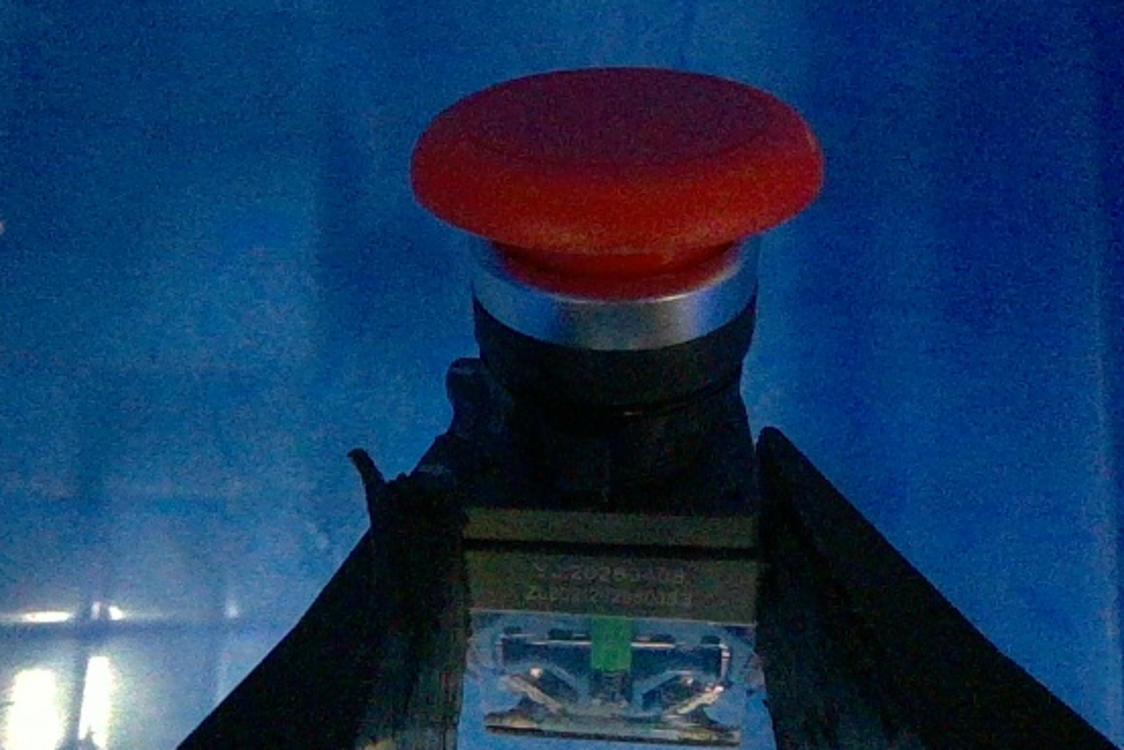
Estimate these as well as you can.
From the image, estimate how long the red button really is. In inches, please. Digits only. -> 1.5
